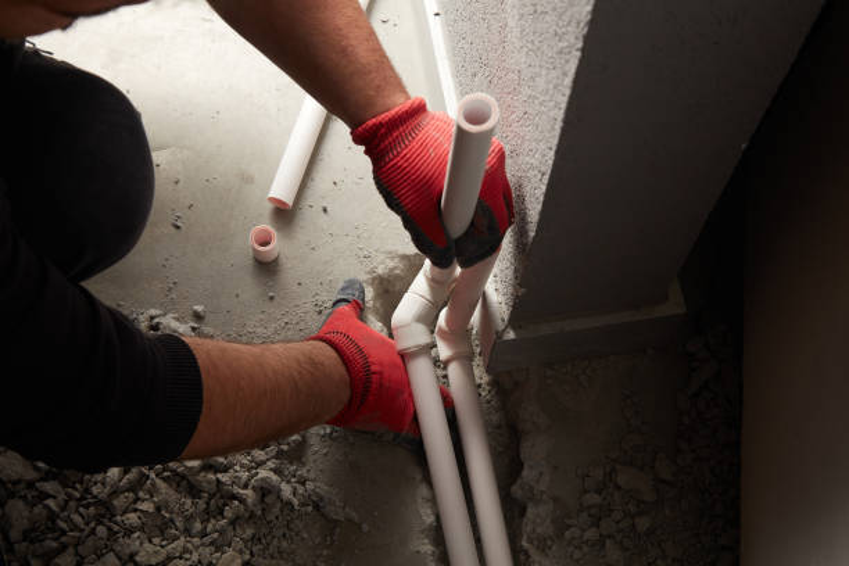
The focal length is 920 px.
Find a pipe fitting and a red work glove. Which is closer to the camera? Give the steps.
Pipe fitting: pixel (451, 341), depth ~ 91.8 cm
Red work glove: pixel (423, 181), depth ~ 74.0 cm
Compare the depths: 74.0 < 91.8
Closer to the camera: red work glove
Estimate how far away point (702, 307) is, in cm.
92.5
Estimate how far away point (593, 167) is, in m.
0.680
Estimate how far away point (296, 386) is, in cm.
78.6
